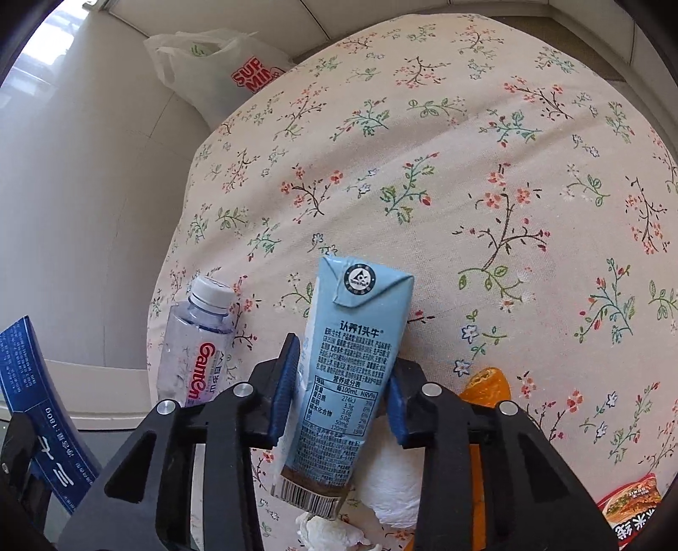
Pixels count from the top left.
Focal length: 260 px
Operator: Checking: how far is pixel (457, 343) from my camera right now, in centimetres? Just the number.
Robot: 12.2
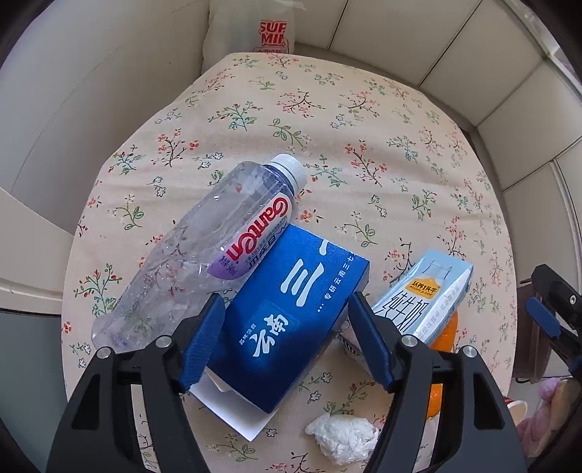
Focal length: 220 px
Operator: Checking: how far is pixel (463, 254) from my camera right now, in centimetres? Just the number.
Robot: 20.9
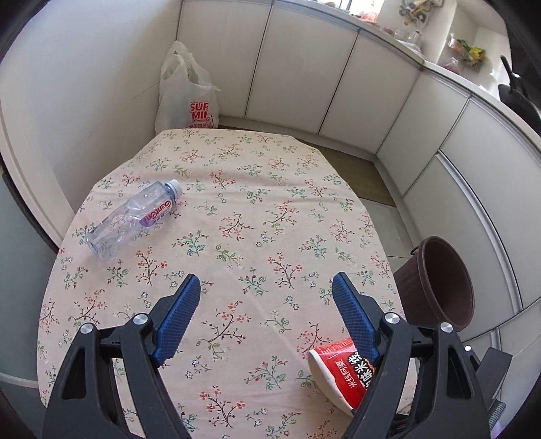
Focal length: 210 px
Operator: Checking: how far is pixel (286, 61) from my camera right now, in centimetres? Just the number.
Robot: 73.1
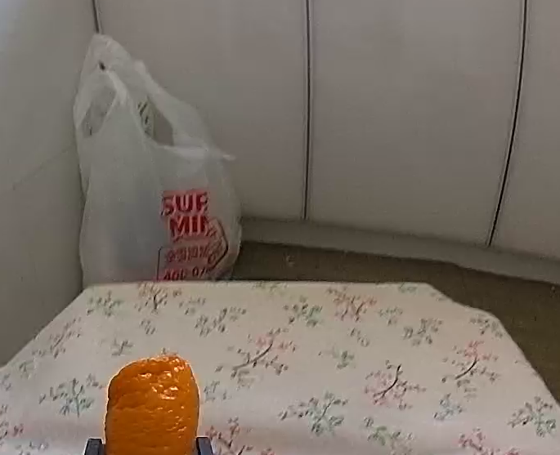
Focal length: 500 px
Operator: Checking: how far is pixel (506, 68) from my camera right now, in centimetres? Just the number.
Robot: 84.9
